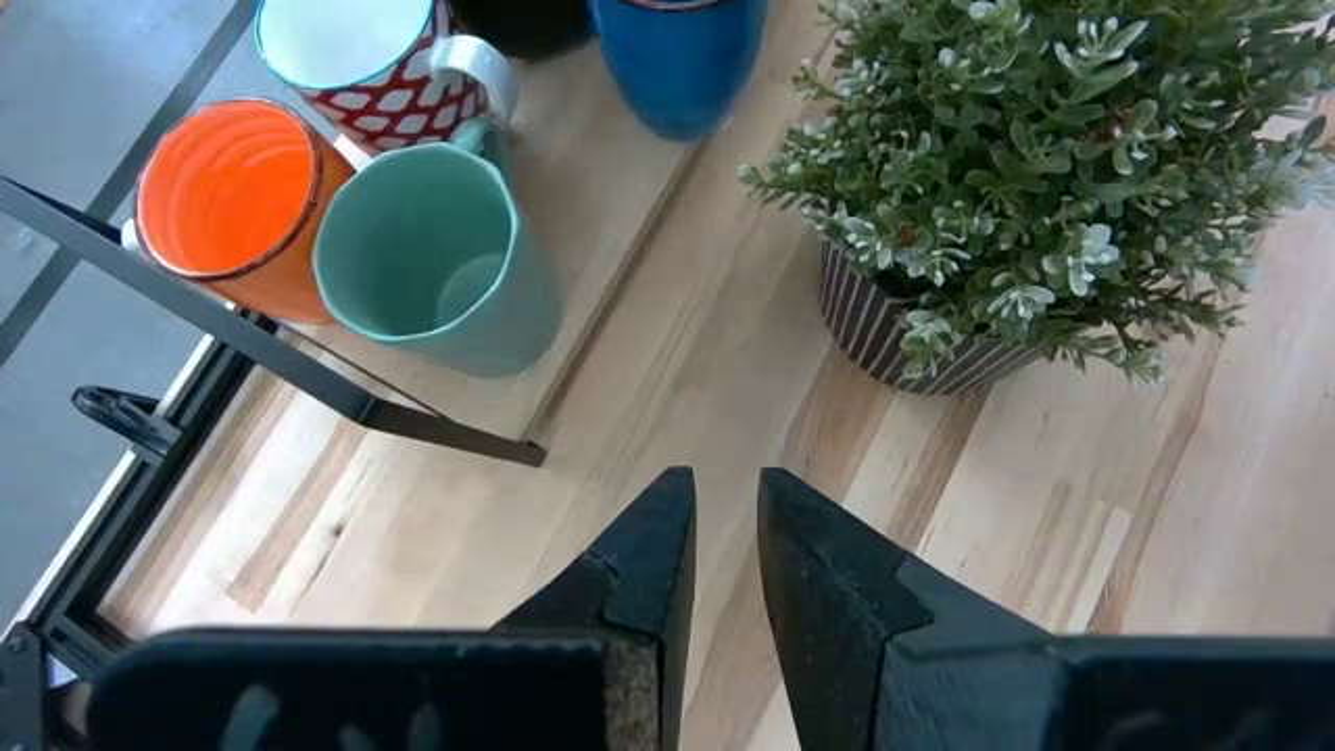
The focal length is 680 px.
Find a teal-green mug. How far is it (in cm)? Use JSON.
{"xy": [432, 272], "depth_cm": 34.9}
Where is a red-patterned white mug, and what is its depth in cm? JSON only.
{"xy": [397, 76], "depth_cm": 29.3}
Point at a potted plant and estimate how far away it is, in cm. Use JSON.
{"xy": [1035, 178], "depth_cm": 19.6}
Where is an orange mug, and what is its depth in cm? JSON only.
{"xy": [243, 176], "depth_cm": 30.5}
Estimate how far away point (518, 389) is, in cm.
36.0
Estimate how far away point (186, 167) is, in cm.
29.5
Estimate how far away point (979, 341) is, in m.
0.255
